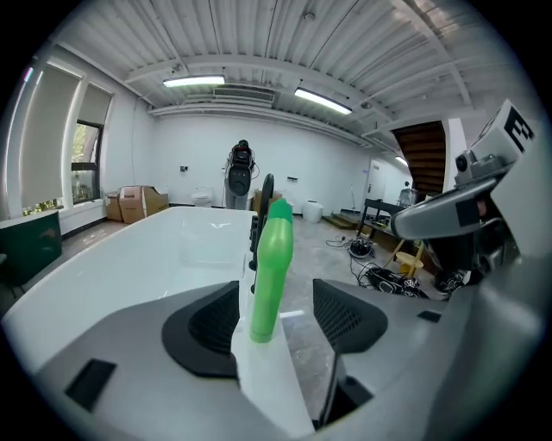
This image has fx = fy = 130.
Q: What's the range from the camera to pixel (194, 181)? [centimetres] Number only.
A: 286.1
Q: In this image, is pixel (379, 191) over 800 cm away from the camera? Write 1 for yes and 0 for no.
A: 0
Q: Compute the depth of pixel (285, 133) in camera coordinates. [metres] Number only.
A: 2.956
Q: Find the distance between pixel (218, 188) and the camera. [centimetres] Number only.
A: 302.6
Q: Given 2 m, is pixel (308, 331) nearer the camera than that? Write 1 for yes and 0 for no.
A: 1
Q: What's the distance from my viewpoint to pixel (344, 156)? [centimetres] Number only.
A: 336.5
